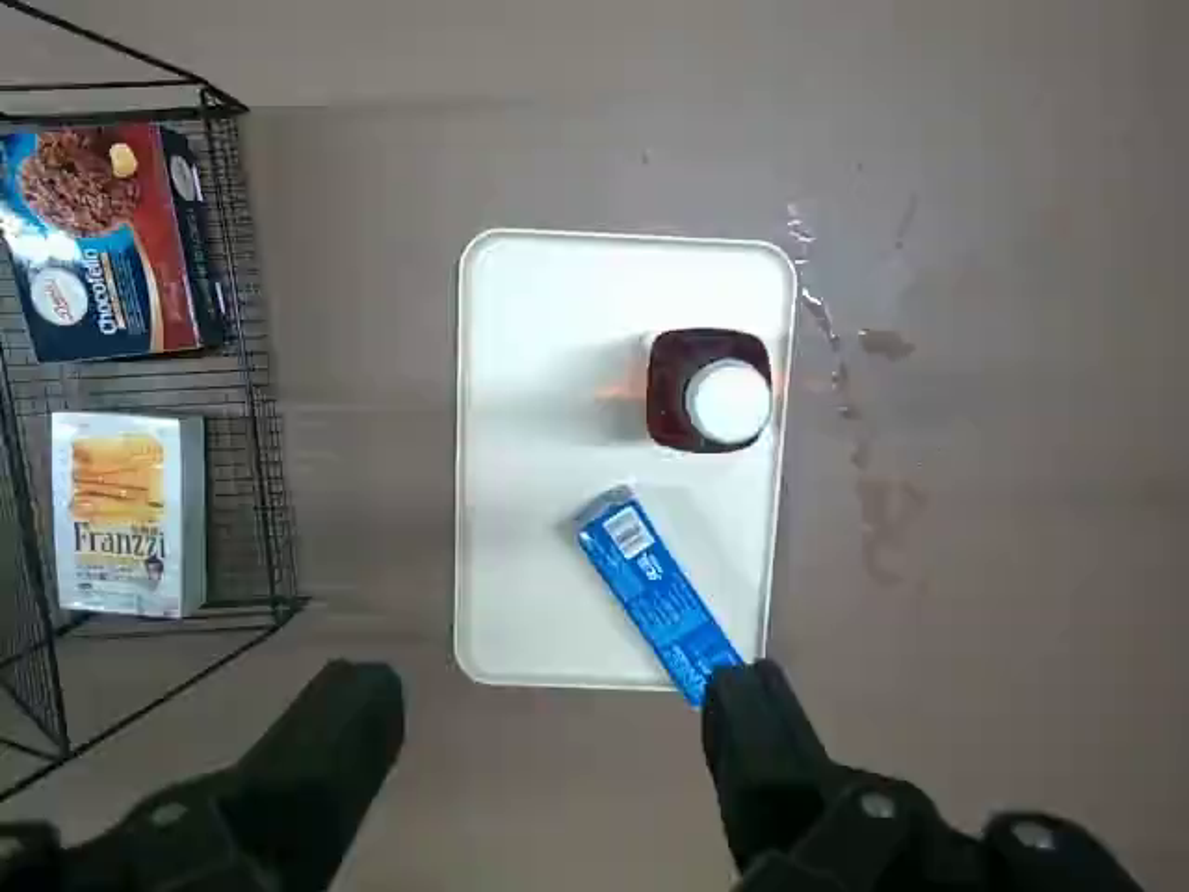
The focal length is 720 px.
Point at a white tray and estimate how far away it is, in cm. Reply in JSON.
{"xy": [560, 307], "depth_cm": 57.2}
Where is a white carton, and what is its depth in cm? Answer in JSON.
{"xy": [130, 474], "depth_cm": 53.7}
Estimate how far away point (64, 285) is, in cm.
49.9
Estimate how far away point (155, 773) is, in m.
0.63
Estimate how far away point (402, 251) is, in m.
0.56
